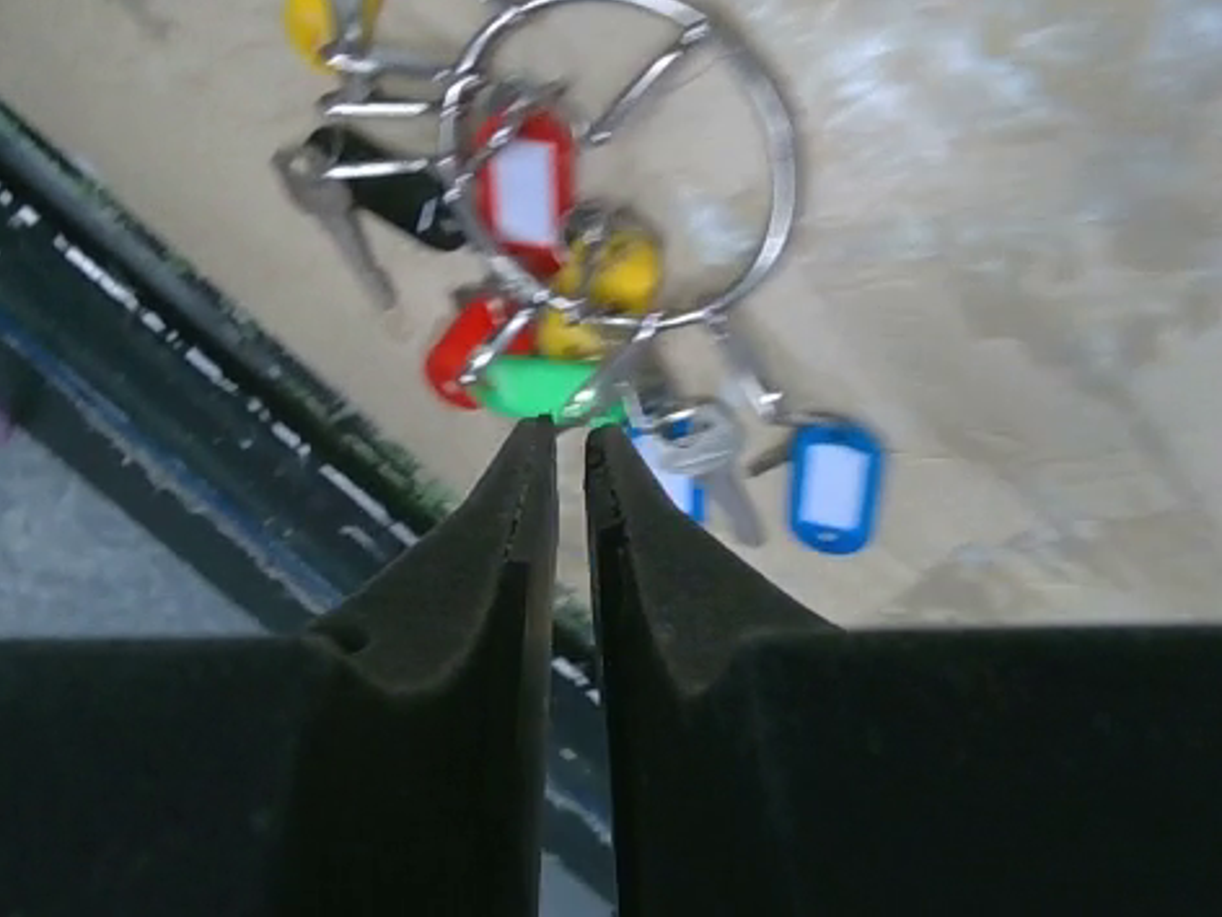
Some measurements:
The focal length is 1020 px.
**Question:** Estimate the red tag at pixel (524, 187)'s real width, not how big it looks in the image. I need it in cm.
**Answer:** roughly 2.4 cm

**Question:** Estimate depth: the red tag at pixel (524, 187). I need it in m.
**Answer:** roughly 0.243 m

